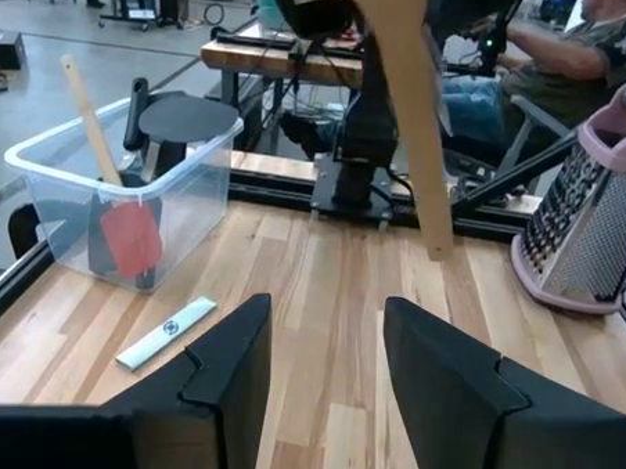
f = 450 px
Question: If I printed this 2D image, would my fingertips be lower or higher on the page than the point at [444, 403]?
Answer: higher

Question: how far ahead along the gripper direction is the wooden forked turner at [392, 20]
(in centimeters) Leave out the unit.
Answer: 11.4

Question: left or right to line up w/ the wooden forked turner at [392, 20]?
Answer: right

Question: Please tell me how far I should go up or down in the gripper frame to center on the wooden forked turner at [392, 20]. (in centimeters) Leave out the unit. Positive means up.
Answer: 8.1

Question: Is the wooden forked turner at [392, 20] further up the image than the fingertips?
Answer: yes

